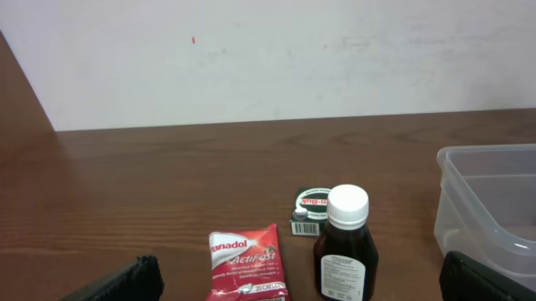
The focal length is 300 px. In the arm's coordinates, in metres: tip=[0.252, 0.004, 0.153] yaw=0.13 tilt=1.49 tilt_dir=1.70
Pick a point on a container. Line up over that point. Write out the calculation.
Container: at (506, 182)
Spot straight below the gripper: below the picture
Offset right in the picture ≈ 0.216 m
Offset up in the picture ≈ 0.184 m
Picture right, in the arm's axes = (cos(yaw), sin(yaw)) = (cos(0.13), sin(0.13)) = (0.992, 0.130)
Picture up, in the arm's axes = (-sin(yaw), cos(yaw)) = (-0.130, 0.992)
Move = offset right × picture right + offset up × picture up = 0.216 × (0.992, 0.130) + 0.184 × (-0.130, 0.992) = (0.190, 0.211) m
Target = tip + move = (0.252, 0.004) + (0.190, 0.211) = (0.442, 0.215) m
Distance to move = √(0.190² + 0.211²) = 0.284 m
Already lined up (within 0.02 m)? 0.284 ≥ 0.02, so no
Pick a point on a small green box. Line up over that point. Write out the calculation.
Small green box: at (308, 219)
Spot straight below the gripper: below the picture
Offset right in the picture ≈ 0.011 m
Offset up in the picture ≈ 0.183 m
Picture right, in the arm's axes = (cos(yaw), sin(yaw)) = (cos(0.13), sin(0.13)) = (0.992, 0.130)
Picture up, in the arm's axes = (-sin(yaw), cos(yaw)) = (-0.130, 0.992)
Move = offset right × picture right + offset up × picture up = 0.011 × (0.992, 0.130) + 0.183 × (-0.130, 0.992) = (-0.013, 0.183) m
Target = tip + move = (0.252, 0.004) + (-0.013, 0.183) = (0.239, 0.187) m
Distance to move = √((-0.013)² + 0.183²) = 0.183 m
Already lined up (within 0.02 m)? 0.183 ≥ 0.02, so no
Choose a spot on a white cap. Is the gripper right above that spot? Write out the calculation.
White cap: at (347, 196)
Spot straight below the gripper: below the picture
Offset right in the picture ≈ 0.037 m
Offset up in the picture ≈ 0.107 m
Picture right, in the arm's axes = (cos(yaw), sin(yaw)) = (cos(0.13), sin(0.13)) = (0.992, 0.130)
Picture up, in the arm's axes = (-sin(yaw), cos(yaw)) = (-0.130, 0.992)
Move = offset right × picture right + offset up × picture up = 0.037 × (0.992, 0.130) + 0.107 × (-0.130, 0.992) = (0.023, 0.111) m
Target = tip + move = (0.252, 0.004) + (0.023, 0.111) = (0.275, 0.115) m
Distance to move = √(0.023² + 0.111²) = 0.113 m
Lined up (within 0.02 m)? 0.113 ≥ 0.02, so no
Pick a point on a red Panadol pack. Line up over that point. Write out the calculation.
Red Panadol pack: at (247, 298)
Spot straight below the gripper: below the picture
Offset right in the picture ≈ -0.041 m
Offset up in the picture ≈ 0.083 m
Picture right, in the arm's axes = (cos(yaw), sin(yaw)) = (cos(0.13), sin(0.13)) = (0.992, 0.130)
Picture up, in the arm's axes = (-sin(yaw), cos(yaw)) = (-0.130, 0.992)
Move = offset right × picture right + offset up × picture up = -0.041 × (0.992, 0.130) + 0.083 × (-0.130, 0.992) = (-0.051, 0.077) m
Target = tip + move = (0.252, 0.004) + (-0.051, 0.077) = (0.201, 0.081) m
Distance to move = √((-0.051)² + 0.077²) = 0.092 m
Already lined up (within 0.02 m)? 0.092 ≥ 0.02, so no
